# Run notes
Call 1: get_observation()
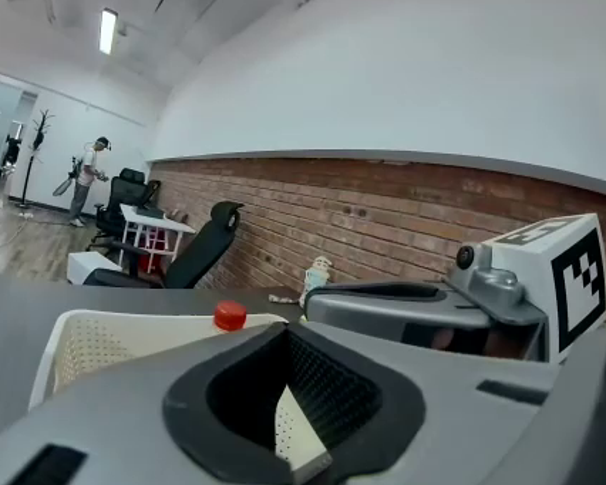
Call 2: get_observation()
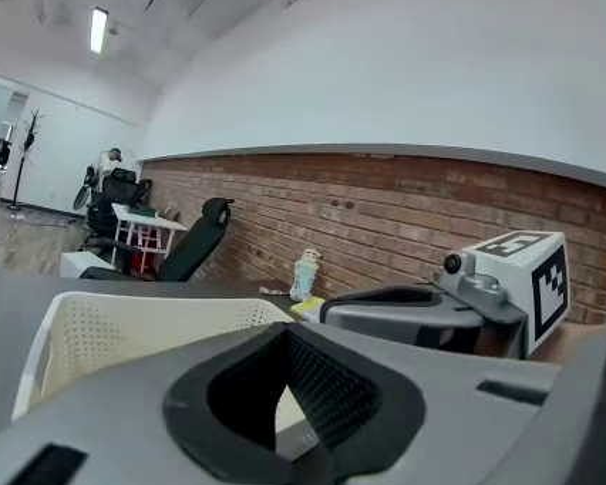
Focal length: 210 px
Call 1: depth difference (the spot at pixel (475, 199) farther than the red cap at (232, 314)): 445 mm
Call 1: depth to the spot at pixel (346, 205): 955 mm
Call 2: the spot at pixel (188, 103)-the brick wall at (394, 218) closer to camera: the brick wall at (394, 218)
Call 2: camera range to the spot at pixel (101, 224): 1943 mm
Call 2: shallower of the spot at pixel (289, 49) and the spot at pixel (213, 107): the spot at pixel (289, 49)
